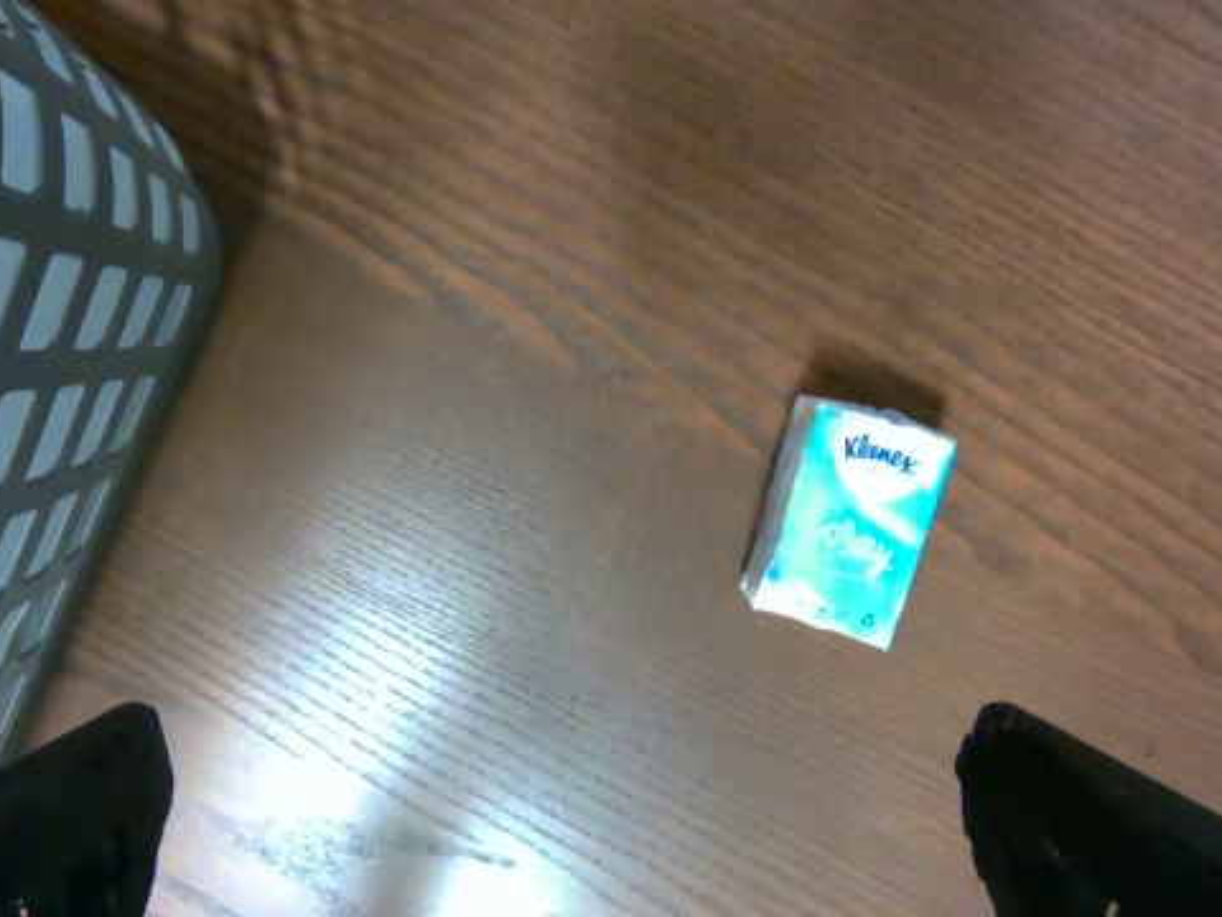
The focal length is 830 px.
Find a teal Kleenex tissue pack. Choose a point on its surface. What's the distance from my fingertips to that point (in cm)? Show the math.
Where the fingertips would meet: at (549, 753), depth ≈ 9.5 cm
Teal Kleenex tissue pack: at (851, 520), depth ≈ 27.3 cm
Forward = object depth − fingertip depth = 27.3 − 9.5 = 17.8 cm
Right of the fingertips ≈ 9.8 cm
Down from the fingertips ≈ -1.4 cm
Total distance = √(forward² + right² + down²) = √(17.8² + 9.8² + (-1.4)²) = 20.4 cm
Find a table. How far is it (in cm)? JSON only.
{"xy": [563, 829], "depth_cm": 32.0}
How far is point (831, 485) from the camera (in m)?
0.272
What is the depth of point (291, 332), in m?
0.304
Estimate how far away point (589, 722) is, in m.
0.315
